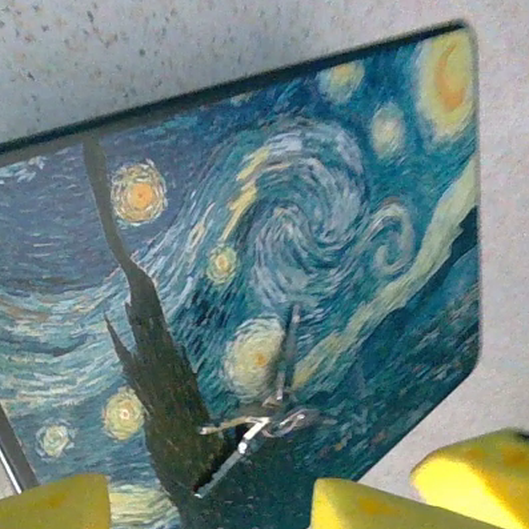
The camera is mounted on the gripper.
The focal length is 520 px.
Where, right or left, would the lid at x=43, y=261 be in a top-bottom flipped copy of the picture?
left
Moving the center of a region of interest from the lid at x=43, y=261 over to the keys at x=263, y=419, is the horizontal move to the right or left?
right
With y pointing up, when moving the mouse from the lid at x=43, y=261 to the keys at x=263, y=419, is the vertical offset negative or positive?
negative
